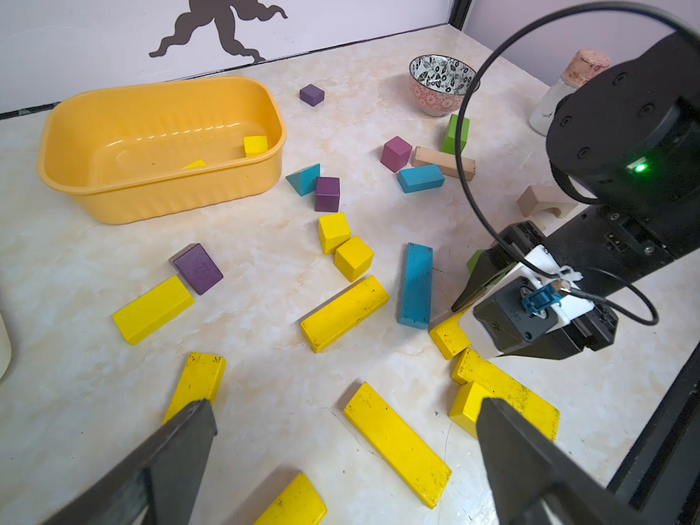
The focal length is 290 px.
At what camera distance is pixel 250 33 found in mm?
534

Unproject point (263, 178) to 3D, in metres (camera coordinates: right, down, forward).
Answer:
(-0.104, -0.095, 0.344)

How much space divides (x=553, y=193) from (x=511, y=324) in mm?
301

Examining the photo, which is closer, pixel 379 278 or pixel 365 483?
pixel 365 483

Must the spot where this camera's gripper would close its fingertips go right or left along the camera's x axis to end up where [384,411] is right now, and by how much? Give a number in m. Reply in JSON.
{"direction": "right", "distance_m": 0.031}

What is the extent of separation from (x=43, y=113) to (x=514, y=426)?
2.033 ft

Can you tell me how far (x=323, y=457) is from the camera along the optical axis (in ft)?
0.793

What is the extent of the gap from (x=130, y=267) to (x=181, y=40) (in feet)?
1.328

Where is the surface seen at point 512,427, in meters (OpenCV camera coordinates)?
(0.043, 0.041, 0.081)

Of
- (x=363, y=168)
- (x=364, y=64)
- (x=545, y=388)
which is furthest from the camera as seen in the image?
(x=364, y=64)

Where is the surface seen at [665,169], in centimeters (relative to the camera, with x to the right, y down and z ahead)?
(16.0, -4.4, 15.0)

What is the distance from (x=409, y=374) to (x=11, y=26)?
0.637 meters

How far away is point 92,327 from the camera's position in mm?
267

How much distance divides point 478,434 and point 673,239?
186mm

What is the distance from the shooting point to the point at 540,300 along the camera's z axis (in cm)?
19.2

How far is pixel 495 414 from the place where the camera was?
9.0 cm

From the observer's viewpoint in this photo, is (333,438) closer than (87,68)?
Yes

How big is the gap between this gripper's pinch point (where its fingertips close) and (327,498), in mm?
180

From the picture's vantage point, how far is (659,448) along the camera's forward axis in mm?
279

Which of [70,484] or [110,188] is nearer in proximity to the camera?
[70,484]

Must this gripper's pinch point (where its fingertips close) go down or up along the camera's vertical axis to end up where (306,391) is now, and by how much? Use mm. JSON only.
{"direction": "down", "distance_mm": 60}

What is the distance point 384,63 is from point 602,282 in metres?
0.558

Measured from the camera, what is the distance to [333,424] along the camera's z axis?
0.834ft

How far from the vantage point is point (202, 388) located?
0.242 m

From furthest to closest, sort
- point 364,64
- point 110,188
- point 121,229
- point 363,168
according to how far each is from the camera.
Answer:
1. point 364,64
2. point 363,168
3. point 121,229
4. point 110,188

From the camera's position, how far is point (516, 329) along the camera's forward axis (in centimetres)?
18.1

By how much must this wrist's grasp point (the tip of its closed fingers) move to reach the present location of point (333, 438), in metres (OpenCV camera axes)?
(-0.012, 0.090, 0.152)
